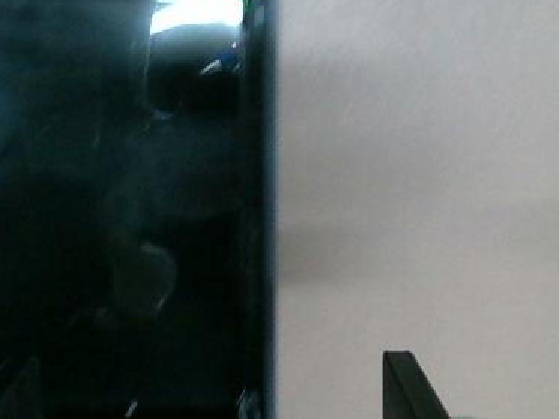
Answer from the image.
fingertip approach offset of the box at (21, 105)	135 mm
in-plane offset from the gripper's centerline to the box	102 mm to the left, 68 mm up
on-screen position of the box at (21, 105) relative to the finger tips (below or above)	above
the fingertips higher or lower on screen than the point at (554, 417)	higher
